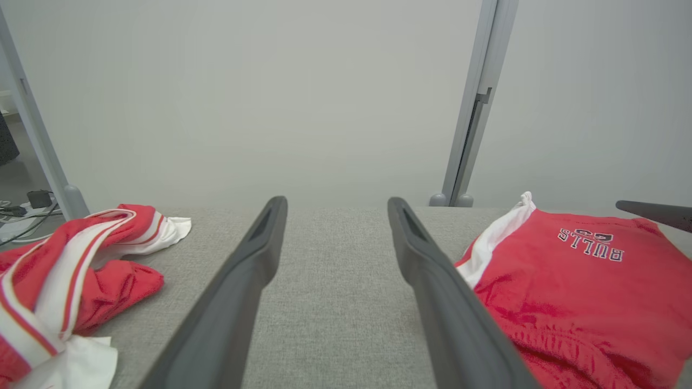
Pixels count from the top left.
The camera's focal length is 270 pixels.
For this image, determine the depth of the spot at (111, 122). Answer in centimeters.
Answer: 59.1 cm
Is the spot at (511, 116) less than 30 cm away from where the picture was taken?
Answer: No
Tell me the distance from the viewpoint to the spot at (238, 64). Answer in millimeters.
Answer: 541 mm
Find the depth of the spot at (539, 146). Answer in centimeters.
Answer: 62.2 cm
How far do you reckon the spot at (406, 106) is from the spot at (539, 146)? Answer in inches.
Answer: 13.5 in
